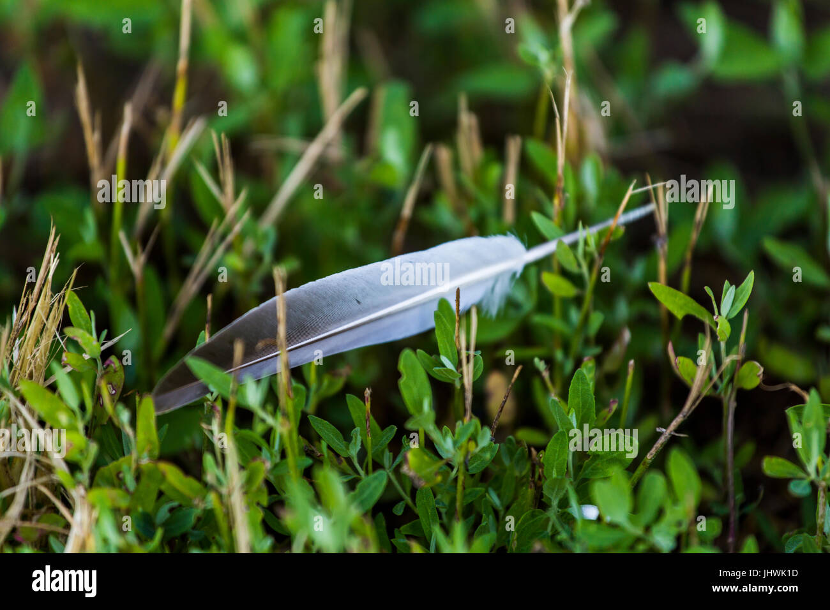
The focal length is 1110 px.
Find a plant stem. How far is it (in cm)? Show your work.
Position in the image: (731, 471)
Opposite edges: (731, 551), (733, 390)
Span in the image = sqrt((733 - 731)^2 + (551 - 390)^2) = 161 px
Real span: about 3.8 cm
Depth = focal length * real span / span in the image = 1110 * 3.8 / 161 = 26.2 cm
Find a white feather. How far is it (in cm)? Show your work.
Position in the image: (364, 309)
Opposite edges: (152, 396), (650, 205)
Span in the image = sqrt((650 - 152)^2 + (396 - 205)^2) = 533 px
Real span: about 13.4 cm
Depth = focal length * real span / span in the image = 1110 * 13.4 / 533 = 27.9 cm
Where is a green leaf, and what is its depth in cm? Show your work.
Position in the image: (680, 303)
Opposite edges: (648, 284), (714, 323)
Span in the image = sqrt((714 - 648)^2 + (323 - 284)^2) = 77 px
Real span: about 1.8 cm
Depth = focal length * real span / span in the image = 1110 * 1.8 / 77 = 25.9 cm
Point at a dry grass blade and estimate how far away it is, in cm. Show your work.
Position in the image: (88, 129)
Opposite edges: (78, 63), (99, 204)
Span in the image = sqrt((99 - 78)^2 + (204 - 63)^2) = 143 px
Real span: about 3.9 cm
Depth = focal length * real span / span in the image = 1110 * 3.9 / 143 = 30.3 cm
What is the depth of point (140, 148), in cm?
39.9
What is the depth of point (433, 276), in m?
0.285
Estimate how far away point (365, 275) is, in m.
0.279
